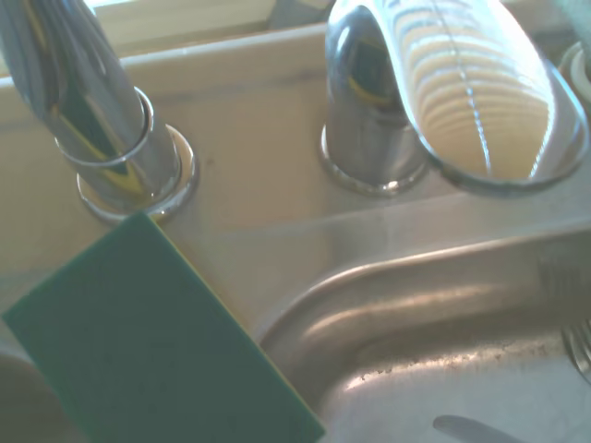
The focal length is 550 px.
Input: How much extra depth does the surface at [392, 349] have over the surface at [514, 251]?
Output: 128 mm
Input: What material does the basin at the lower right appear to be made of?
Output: Stainless steel
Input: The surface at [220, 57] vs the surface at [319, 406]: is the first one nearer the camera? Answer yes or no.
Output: yes
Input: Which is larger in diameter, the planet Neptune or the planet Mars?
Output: Neptune is larger in diameter than Mars.
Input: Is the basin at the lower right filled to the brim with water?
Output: No, it is not.
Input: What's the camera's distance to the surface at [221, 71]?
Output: 249 mm
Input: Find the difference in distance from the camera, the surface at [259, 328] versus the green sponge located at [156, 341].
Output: 30 mm
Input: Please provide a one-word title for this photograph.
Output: Washing-up
